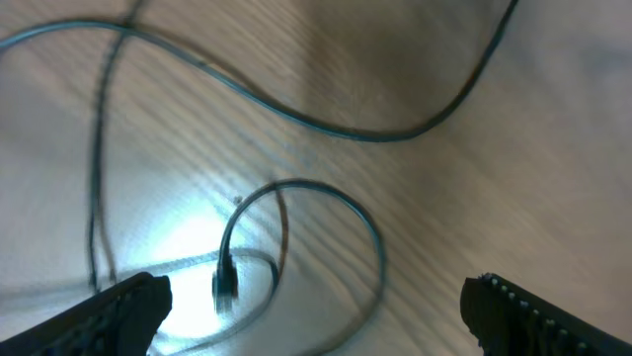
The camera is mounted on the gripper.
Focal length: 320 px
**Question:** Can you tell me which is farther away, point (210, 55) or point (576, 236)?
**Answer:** point (576, 236)

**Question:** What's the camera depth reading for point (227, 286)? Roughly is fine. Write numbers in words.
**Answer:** twenty-four centimetres

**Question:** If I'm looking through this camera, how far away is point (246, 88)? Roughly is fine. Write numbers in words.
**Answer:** twenty-one centimetres

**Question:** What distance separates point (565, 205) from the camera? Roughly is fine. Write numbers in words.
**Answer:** twenty-four centimetres

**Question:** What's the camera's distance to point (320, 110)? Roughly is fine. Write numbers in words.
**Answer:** twenty-two centimetres

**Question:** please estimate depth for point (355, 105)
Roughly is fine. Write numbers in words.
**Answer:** twenty-two centimetres

